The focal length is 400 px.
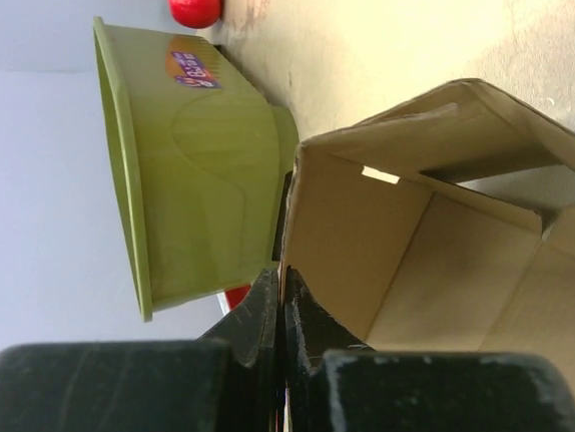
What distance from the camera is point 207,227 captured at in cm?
38.3

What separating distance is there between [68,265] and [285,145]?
0.53 m

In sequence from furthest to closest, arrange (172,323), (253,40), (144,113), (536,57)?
1. (172,323)
2. (253,40)
3. (144,113)
4. (536,57)

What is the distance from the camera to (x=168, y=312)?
30.07 inches

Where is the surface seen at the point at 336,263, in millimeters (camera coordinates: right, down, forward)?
(23, 22, 188)

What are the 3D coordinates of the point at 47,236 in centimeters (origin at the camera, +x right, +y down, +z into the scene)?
(-43.3, 3.6, 70.2)

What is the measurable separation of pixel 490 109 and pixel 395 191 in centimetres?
8.1

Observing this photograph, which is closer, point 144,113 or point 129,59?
point 144,113

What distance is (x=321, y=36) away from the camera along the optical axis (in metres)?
0.34

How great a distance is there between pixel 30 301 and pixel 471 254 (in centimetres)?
73.3

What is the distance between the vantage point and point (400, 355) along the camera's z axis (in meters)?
0.03

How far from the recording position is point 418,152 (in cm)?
17.3

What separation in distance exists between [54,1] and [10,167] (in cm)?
30.0

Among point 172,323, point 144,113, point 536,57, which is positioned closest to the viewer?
point 536,57

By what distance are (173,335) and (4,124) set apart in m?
0.49

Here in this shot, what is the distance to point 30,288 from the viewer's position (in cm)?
67.9

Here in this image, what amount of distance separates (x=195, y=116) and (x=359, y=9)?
15.9 cm

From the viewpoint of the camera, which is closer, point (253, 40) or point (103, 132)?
point (253, 40)

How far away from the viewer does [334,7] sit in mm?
319

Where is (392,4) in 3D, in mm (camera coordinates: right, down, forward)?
(69, -139, 261)

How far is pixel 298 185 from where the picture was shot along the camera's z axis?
0.16 m

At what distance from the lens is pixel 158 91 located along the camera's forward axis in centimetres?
35.2

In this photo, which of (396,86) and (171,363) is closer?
(171,363)
